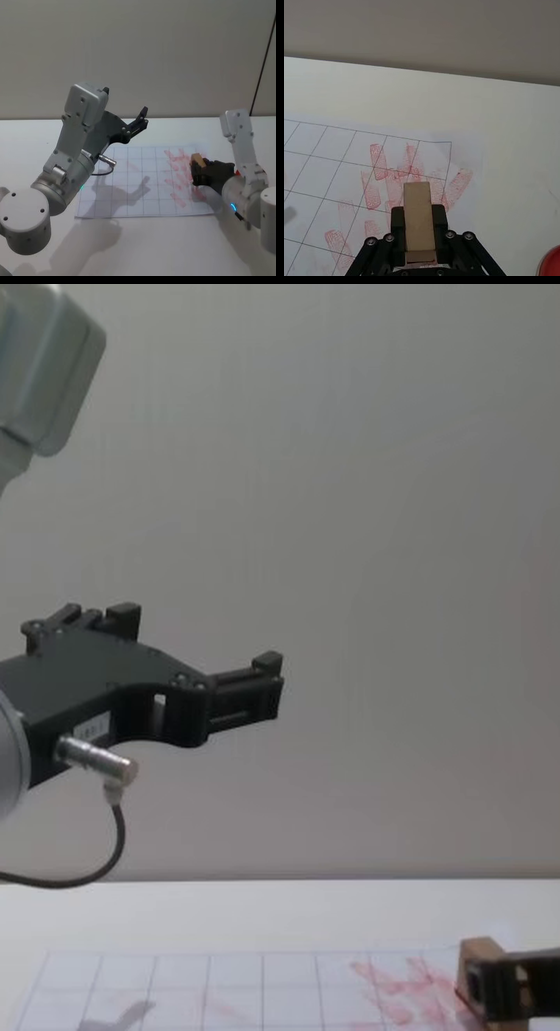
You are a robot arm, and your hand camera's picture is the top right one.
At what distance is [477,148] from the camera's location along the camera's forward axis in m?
0.248

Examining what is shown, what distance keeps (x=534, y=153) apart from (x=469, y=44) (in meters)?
0.133

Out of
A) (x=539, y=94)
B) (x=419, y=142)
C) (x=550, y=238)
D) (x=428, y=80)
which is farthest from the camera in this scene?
(x=428, y=80)

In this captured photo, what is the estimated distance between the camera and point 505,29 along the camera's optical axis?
0.872ft

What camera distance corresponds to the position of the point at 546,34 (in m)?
0.260

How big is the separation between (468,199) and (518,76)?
161mm

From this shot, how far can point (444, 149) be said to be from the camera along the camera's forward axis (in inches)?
9.81

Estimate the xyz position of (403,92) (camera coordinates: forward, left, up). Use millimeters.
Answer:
(300, 21, 52)

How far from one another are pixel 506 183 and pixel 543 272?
7.1cm

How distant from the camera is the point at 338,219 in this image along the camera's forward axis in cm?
21.3

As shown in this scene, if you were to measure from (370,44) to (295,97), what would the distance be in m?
0.108

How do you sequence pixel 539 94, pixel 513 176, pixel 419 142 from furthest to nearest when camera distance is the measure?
pixel 539 94 → pixel 419 142 → pixel 513 176

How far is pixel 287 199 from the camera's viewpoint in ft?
0.740

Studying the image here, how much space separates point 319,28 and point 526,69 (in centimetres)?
24.3

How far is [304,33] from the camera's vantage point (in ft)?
1.069

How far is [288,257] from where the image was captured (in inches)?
7.67

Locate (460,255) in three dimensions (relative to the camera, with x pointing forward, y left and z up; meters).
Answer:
(0.141, -0.021, -0.063)

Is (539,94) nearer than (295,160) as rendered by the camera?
No

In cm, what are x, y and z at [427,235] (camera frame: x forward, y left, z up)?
(15.7, -0.3, -5.8)

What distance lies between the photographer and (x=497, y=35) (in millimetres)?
272

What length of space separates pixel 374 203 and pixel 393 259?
76 millimetres

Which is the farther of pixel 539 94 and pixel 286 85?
pixel 286 85

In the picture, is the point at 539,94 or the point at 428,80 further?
the point at 428,80
